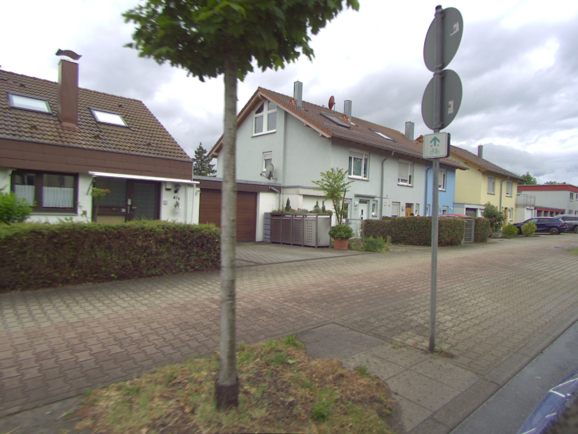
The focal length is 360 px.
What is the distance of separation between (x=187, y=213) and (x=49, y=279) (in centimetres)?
792

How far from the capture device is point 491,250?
13.2 m

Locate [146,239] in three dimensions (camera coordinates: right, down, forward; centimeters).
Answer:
(-274, 42, 678)

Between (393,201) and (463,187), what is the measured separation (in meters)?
14.7

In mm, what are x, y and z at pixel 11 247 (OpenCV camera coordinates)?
(-4229, 441, 5283)

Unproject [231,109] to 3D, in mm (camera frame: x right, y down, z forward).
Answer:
(-397, -703, 2427)

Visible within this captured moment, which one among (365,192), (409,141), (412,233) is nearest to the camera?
(412,233)

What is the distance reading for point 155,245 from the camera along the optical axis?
708 centimetres

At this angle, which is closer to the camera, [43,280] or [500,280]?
[43,280]

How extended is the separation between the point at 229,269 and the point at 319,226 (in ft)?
22.3

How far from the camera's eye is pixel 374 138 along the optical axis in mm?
21285

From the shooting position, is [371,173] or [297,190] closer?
[297,190]

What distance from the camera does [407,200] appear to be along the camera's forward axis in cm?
2407

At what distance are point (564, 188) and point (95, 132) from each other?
6105cm

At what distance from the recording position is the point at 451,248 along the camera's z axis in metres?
13.7

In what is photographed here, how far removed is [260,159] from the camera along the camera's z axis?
22927 millimetres

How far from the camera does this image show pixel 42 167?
33.0ft

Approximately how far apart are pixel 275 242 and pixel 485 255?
774 centimetres

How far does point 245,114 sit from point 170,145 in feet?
40.3

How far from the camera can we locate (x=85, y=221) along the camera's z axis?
20.5 feet

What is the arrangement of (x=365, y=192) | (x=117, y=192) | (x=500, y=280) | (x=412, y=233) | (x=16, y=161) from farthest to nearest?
(x=365, y=192)
(x=412, y=233)
(x=117, y=192)
(x=16, y=161)
(x=500, y=280)

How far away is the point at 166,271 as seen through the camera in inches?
274

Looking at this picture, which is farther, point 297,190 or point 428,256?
point 297,190
